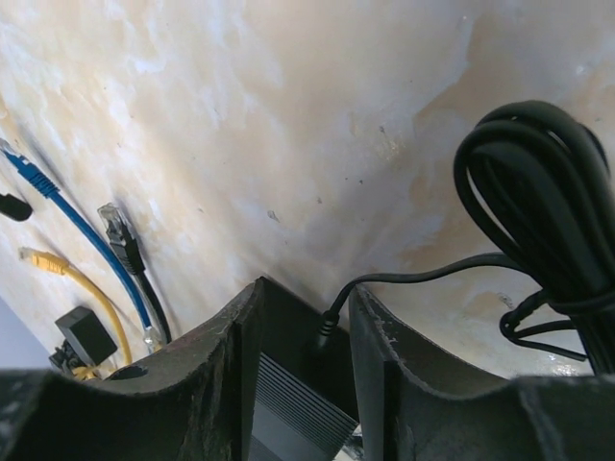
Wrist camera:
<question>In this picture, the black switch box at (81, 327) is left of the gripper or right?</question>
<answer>left</answer>
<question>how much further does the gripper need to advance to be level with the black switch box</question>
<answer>0.097 m</answer>
